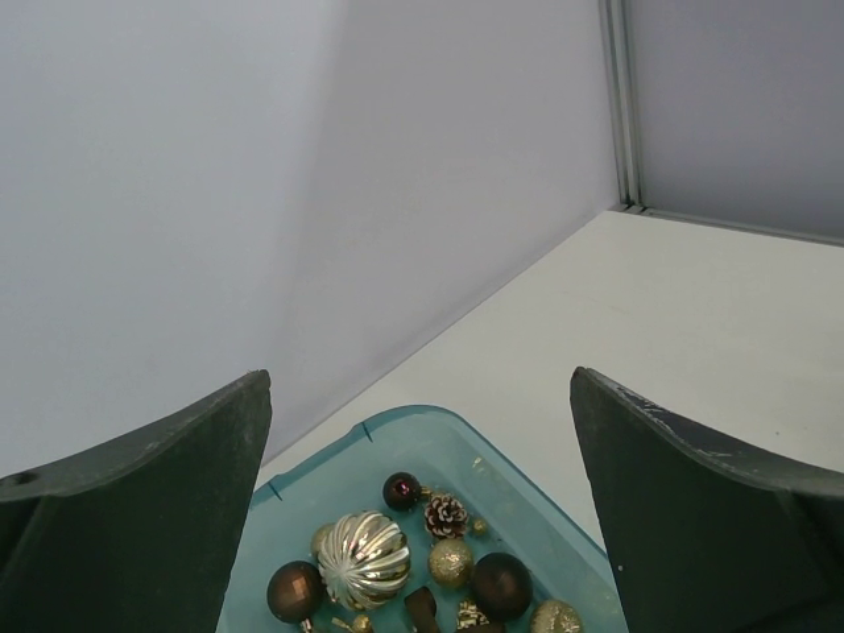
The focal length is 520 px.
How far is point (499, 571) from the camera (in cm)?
38.4
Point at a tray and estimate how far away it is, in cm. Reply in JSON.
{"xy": [429, 442], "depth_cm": 49.2}
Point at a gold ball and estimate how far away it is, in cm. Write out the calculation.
Pixel: (450, 559)
Endpoints: (429, 563), (472, 563)
Apparent size = 472 − 429 = 43 px
Physical size ≈ 3.5 cm
Distance = focal length × physical size ÷ apparent size = 520 × 3.5 ÷ 43 = 42.3 cm
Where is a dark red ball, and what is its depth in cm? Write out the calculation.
Pixel: (402, 491)
Endpoints: (387, 505), (414, 478)
Apparent size = √((414 − 387)² + (505 − 478)²) = 38 px
Physical size ≈ 3.5 cm
Distance = focal length × physical size ÷ apparent size = 520 × 3.5 ÷ 38 = 47.9 cm
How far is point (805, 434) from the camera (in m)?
0.440
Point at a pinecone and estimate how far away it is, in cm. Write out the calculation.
Pixel: (446, 517)
Endpoints: (446, 493), (446, 537)
Apparent size = 537 − 493 = 44 px
Physical size ≈ 3.8 cm
Distance = focal length × physical size ÷ apparent size = 520 × 3.8 ÷ 44 = 44.9 cm
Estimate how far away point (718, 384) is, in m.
0.510
